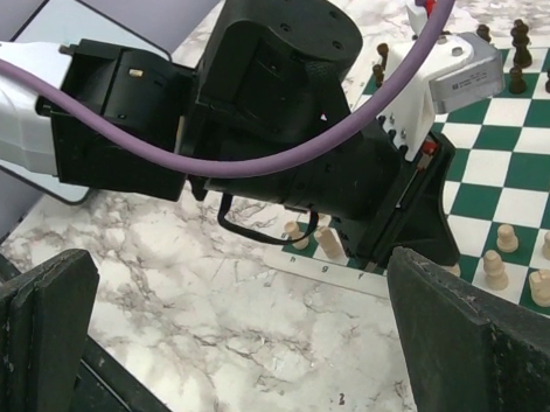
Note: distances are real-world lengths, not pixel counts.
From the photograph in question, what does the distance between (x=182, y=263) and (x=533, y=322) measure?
0.506 meters

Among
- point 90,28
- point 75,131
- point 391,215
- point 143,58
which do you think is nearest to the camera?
point 75,131

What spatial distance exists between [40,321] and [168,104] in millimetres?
184

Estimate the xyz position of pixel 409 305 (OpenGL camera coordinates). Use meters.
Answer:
(0.034, -0.025, -0.131)

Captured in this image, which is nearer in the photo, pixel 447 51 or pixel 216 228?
pixel 447 51

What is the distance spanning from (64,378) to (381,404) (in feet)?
1.051

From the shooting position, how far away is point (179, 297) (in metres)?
0.544

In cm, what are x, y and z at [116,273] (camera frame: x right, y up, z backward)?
(-19.2, -8.2, -60.8)

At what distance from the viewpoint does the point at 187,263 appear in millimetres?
568

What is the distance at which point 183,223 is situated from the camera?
609 mm

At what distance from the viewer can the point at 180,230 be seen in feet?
1.982

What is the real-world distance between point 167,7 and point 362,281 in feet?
2.246

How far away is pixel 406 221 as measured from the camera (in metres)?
0.342

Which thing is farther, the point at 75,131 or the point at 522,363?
the point at 75,131

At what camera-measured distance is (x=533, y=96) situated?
50.2 centimetres

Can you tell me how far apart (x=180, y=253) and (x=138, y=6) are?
20.26 inches

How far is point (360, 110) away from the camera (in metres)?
0.201

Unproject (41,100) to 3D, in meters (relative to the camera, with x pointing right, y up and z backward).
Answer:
(-0.122, 0.055, -0.257)

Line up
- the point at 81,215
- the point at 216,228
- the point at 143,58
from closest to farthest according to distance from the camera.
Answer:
the point at 143,58 → the point at 216,228 → the point at 81,215

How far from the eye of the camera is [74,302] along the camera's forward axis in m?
0.131

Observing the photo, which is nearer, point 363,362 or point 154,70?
point 154,70

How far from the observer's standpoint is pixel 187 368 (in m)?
0.488

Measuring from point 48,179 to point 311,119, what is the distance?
1.717ft
